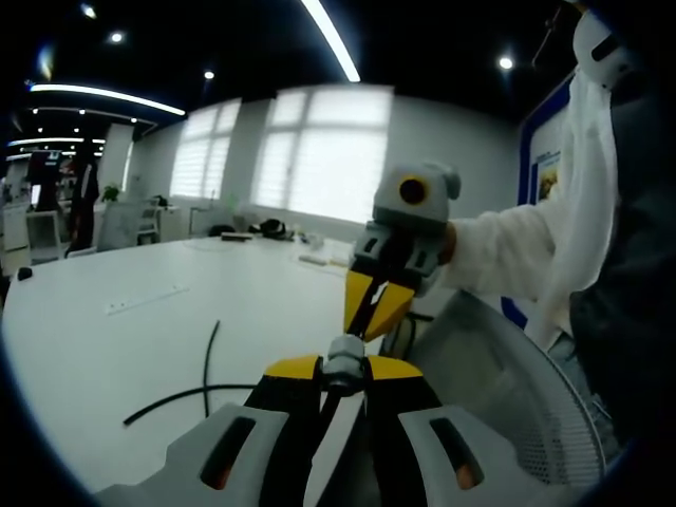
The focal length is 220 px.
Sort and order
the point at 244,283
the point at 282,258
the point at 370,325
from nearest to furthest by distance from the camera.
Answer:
the point at 370,325 → the point at 244,283 → the point at 282,258

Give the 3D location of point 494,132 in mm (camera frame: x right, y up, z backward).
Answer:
(1761, 1409, -1827)

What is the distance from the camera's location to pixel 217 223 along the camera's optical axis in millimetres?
1544

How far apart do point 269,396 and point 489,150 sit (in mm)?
2767

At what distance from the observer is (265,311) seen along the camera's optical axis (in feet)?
1.855

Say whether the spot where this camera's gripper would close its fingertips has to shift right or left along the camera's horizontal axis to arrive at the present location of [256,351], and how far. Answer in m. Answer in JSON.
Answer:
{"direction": "left", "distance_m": 0.173}

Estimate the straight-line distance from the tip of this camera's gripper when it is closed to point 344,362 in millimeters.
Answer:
23

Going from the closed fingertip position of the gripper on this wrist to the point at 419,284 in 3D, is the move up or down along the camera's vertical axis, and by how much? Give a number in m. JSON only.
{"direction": "up", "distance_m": 0.035}

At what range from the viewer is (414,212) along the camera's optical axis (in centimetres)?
20.2

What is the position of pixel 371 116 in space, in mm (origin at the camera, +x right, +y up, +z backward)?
(347, 1616, -2235)

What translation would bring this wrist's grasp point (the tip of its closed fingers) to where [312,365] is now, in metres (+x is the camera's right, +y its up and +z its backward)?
(-0.017, 0.009, 0.024)

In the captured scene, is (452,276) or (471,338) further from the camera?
(452,276)

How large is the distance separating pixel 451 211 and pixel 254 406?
8.101ft

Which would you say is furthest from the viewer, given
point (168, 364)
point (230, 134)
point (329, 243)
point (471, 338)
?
point (230, 134)

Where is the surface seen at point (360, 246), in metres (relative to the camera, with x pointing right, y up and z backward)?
(0.017, 0.008, -0.200)

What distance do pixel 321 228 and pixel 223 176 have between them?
176.3cm

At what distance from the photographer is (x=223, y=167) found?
282.7 cm

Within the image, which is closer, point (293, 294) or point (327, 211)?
point (293, 294)

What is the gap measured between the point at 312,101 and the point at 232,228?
1.989 m

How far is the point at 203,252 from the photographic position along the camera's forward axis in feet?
3.086

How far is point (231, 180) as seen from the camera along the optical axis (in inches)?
110.78

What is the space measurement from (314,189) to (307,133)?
74.2cm

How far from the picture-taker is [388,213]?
21.5 cm

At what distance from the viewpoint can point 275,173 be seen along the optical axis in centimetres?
263.8

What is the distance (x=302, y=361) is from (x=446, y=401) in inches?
8.06

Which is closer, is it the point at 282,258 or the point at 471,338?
the point at 471,338

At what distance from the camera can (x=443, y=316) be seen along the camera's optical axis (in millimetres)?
295
